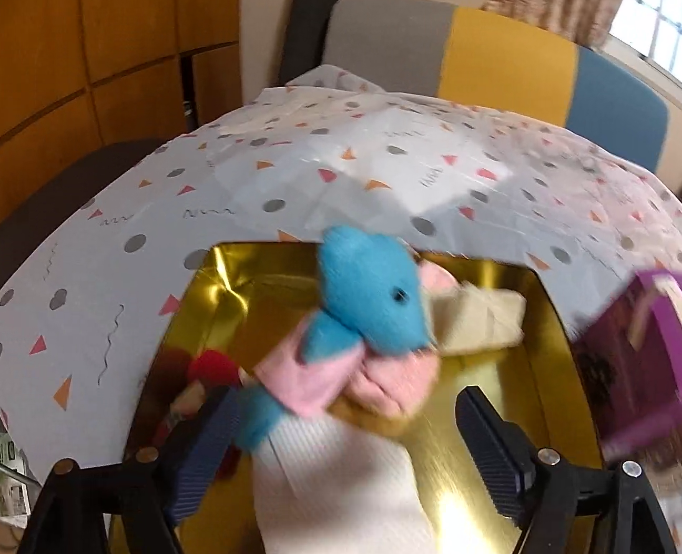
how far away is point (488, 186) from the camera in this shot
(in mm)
The depth is 457 mm.
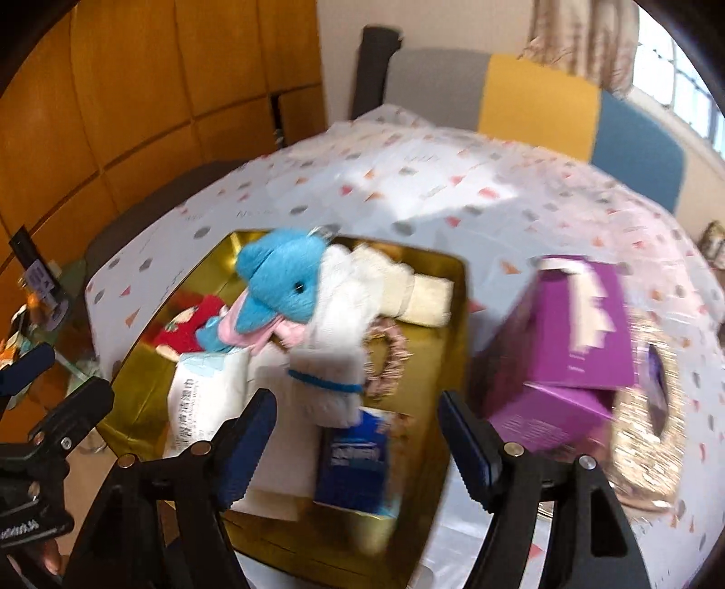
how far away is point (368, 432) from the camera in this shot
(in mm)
The depth is 172 mm.
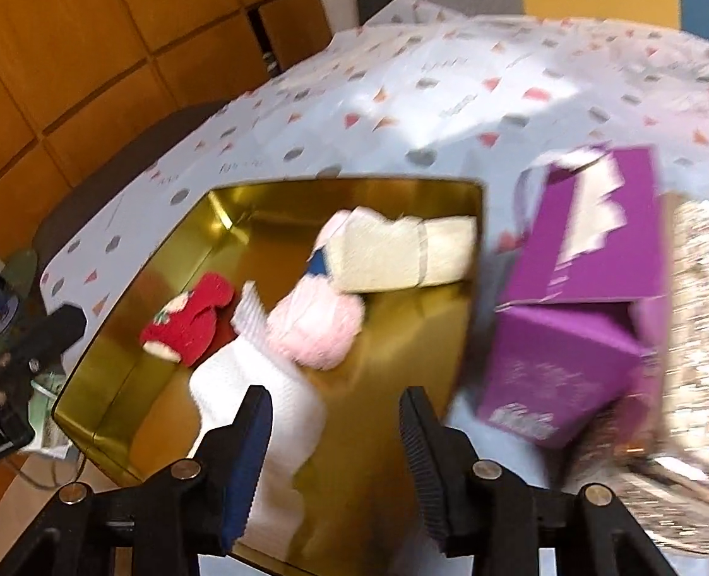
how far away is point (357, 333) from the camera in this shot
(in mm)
The depth is 273 mm.
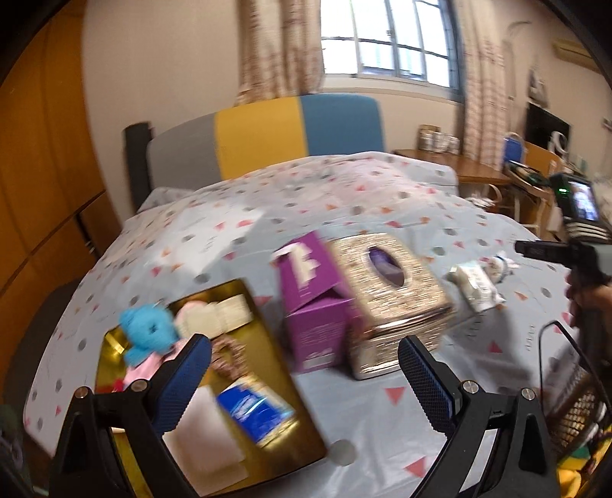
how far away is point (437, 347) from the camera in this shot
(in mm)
The depth is 274 mm.
